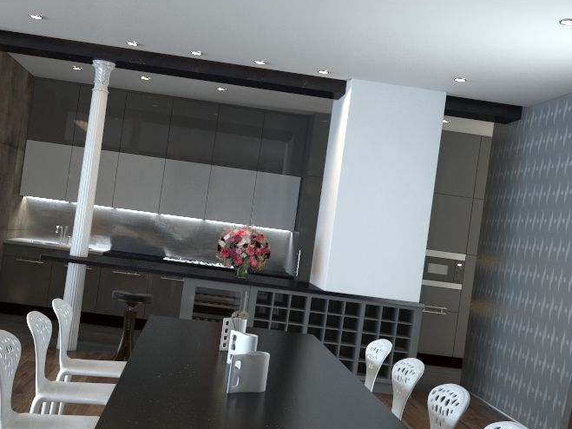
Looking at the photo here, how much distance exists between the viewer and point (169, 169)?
991 cm

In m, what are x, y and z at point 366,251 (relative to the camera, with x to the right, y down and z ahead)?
(0.78, 0.36, 7.47)

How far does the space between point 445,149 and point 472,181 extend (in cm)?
53

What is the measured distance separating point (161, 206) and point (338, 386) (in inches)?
254

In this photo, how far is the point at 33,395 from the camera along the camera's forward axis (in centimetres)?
561

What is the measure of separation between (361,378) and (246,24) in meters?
3.58

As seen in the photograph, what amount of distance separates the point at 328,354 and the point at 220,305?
8.96 feet

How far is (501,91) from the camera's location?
7241 millimetres

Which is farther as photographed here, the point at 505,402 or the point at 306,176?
the point at 306,176

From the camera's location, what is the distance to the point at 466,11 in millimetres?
5001

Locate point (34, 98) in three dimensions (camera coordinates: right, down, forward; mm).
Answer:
(-3214, -1480, 9711)

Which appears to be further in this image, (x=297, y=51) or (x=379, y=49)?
(x=297, y=51)

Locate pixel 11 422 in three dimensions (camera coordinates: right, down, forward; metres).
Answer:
(-1.24, 0.94, 3.42)

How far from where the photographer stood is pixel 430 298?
388 inches

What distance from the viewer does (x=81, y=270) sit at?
298 inches

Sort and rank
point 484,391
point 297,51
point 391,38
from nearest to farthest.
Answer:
point 391,38 → point 297,51 → point 484,391

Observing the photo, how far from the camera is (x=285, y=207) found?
10078mm

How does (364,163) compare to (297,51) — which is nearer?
(297,51)

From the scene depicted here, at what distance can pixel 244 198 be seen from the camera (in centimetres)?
1001

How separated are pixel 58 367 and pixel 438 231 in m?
5.20

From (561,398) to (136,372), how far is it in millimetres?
4188

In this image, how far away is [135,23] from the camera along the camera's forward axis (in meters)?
6.35

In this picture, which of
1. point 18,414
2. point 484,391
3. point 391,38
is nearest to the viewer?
point 18,414
